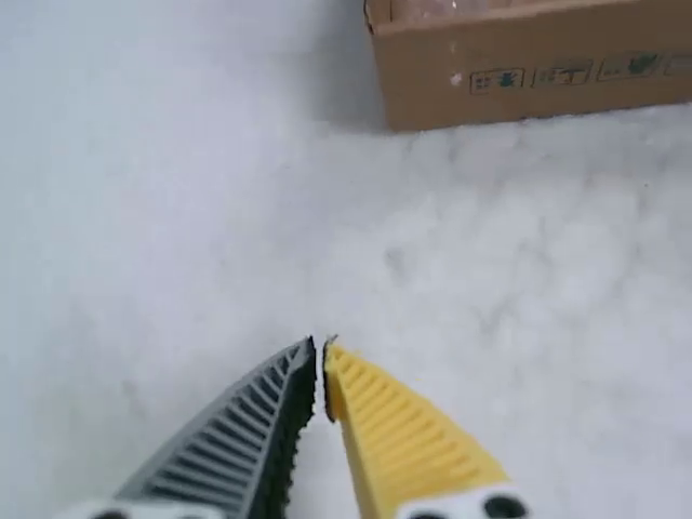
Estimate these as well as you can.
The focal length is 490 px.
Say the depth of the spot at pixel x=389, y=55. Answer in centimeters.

approximately 19.1cm

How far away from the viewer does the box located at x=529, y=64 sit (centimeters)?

approximately 19.2cm

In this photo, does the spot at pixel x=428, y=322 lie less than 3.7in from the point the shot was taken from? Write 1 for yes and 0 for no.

0

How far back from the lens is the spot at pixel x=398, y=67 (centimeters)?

approximately 19.7cm

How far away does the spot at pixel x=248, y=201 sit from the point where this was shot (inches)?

approximately 9.5in

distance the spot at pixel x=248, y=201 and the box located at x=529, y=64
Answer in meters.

approximately 0.138m

